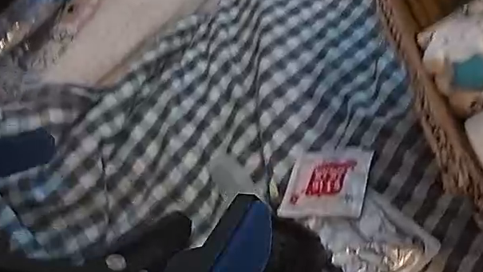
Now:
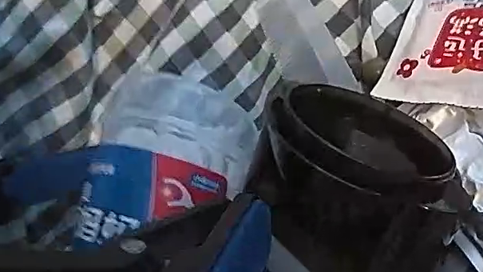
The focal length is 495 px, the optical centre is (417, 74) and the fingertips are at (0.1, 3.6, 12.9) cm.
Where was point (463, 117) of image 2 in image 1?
[324, 220]
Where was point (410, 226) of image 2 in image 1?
out of view
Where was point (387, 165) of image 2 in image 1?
[286, 242]
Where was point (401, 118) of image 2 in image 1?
[293, 224]
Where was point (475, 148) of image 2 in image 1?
[331, 234]
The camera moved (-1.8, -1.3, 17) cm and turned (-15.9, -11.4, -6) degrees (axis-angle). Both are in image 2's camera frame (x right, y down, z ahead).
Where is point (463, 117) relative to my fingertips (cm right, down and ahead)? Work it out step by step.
In image 1: (324, 220)
Lens distortion: too large to triangulate
Depth by eye: about 17.0 cm
Right of the camera = (x - centre x) * depth / focal length = (463 - 417) * 17.0 / 495 = 1.6 cm
Down from the camera = (y - centre y) * depth / focal length = (117 - 74) * 17.0 / 495 = 1.5 cm
Offset = (right, down, depth) - fingertips = (1.6, 1.5, 17.0) - (0.1, 3.6, 12.9) = (1.5, -2.1, 4.1) cm
Between the fingers? no
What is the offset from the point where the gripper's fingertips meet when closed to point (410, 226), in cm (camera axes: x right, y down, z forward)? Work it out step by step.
In image 1: out of view, so can't triangulate
Depth by eye: about 12.8 cm
Right of the camera: about -0.2 cm
Down from the camera: about 4.1 cm
Offset = (right, down, depth) - fingertips = (-0.2, 4.1, 12.8) - (0.1, 3.6, 12.9) = (-0.3, 0.5, -0.1) cm
Between the fingers? yes
